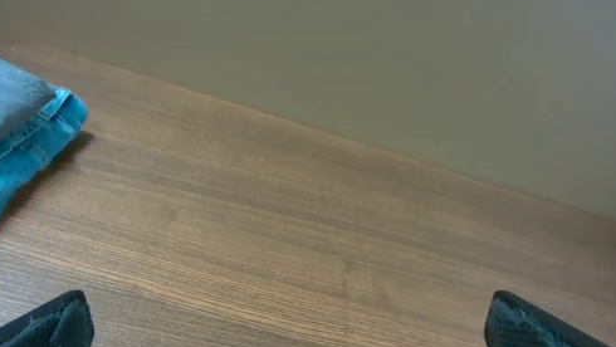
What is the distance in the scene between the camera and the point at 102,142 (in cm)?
41.8

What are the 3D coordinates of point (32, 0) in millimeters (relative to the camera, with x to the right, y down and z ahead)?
(-377, -236, 535)

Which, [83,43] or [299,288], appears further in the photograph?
[83,43]

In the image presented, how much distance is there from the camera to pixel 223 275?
1.065ft

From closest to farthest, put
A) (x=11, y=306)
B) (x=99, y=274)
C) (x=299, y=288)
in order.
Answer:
(x=11, y=306), (x=99, y=274), (x=299, y=288)

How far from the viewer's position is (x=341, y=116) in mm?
618

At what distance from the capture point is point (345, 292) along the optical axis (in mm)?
355

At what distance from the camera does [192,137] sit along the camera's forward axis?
48.7 cm

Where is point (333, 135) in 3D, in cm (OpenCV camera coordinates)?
(3.8, -5.8, 62.2)

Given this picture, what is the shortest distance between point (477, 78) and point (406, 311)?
371 millimetres

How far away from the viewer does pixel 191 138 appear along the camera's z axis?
0.483 m

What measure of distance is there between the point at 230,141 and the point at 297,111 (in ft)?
0.471

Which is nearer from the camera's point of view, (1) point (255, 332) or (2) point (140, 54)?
(1) point (255, 332)

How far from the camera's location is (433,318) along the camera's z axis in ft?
1.190

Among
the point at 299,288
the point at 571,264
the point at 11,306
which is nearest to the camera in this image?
the point at 11,306

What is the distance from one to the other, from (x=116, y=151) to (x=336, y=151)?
0.290m

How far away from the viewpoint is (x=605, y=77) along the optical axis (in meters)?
0.578

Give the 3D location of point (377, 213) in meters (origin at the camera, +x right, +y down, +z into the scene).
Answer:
(0.081, 0.046, 0.479)

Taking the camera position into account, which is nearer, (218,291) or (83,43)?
(218,291)

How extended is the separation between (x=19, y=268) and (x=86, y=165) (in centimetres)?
13.5

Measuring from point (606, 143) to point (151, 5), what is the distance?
0.697m

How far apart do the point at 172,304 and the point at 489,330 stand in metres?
0.242

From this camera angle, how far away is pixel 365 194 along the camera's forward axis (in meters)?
0.506
